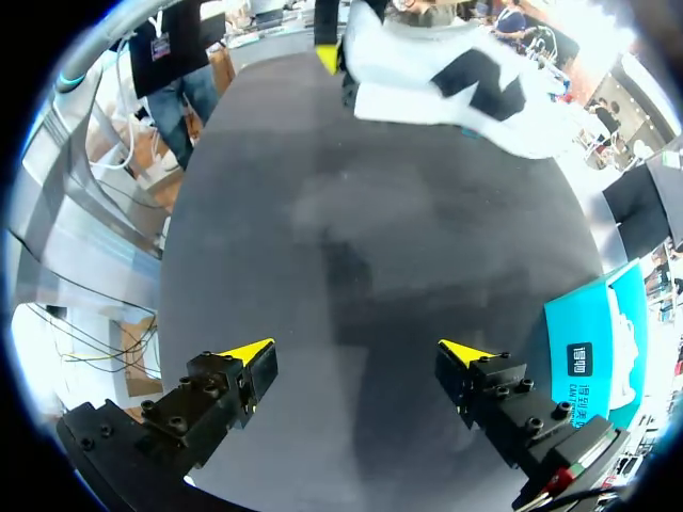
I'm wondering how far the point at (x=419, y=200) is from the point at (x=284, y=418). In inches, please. About 14.6 inches apart.
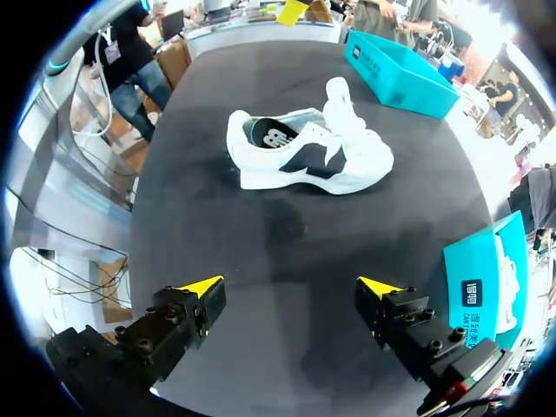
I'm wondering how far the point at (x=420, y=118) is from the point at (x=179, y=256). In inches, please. About 28.6 inches apart.
